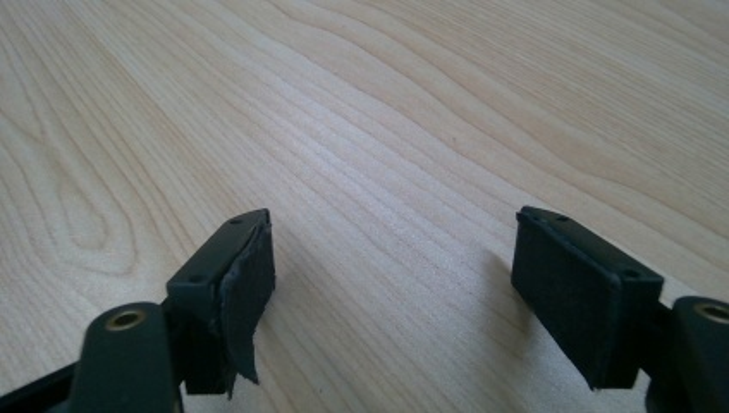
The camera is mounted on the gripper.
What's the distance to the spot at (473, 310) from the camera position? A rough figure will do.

101 mm.

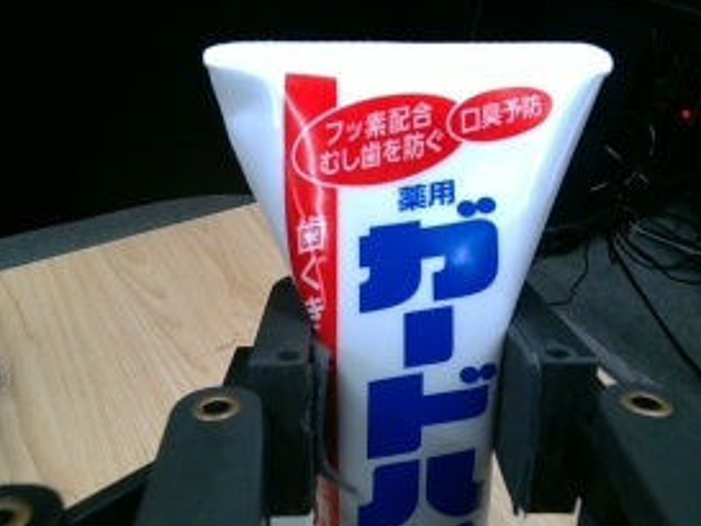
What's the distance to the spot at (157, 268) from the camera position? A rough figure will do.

456 mm.

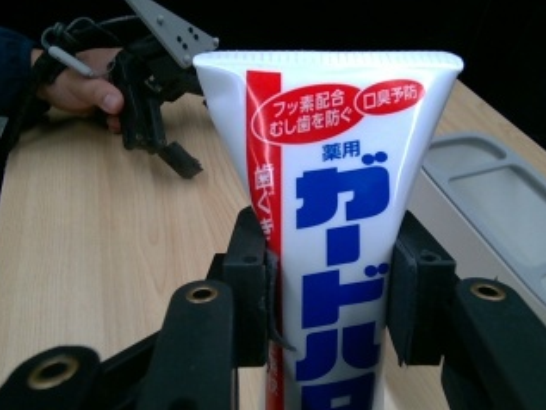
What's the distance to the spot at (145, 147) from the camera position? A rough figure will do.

343 mm.

